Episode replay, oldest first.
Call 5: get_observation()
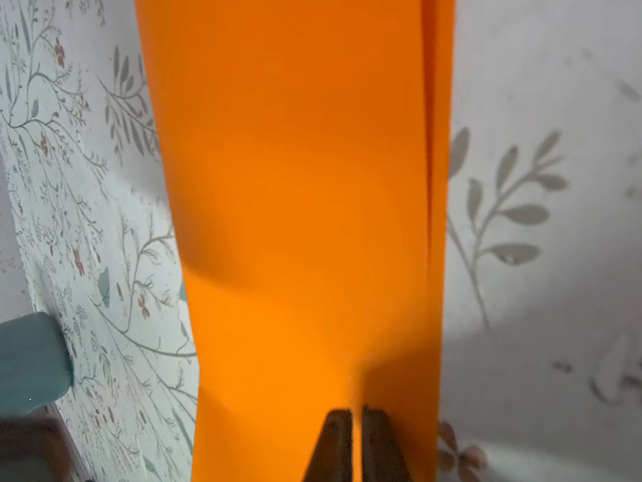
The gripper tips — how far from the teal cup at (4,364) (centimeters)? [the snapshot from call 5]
37.9

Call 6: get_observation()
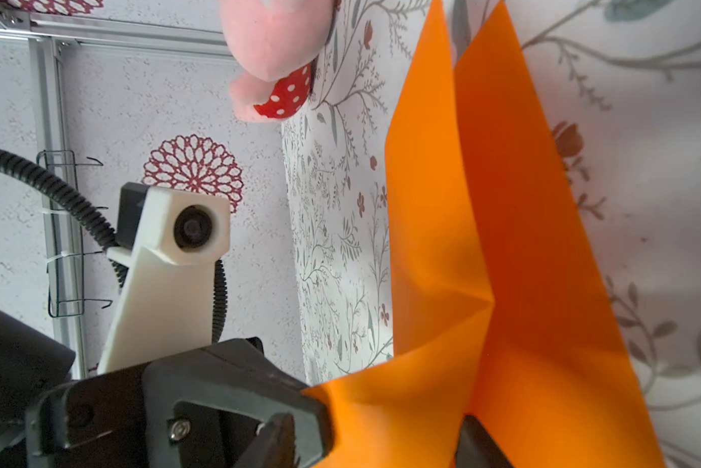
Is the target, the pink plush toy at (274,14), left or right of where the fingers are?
left

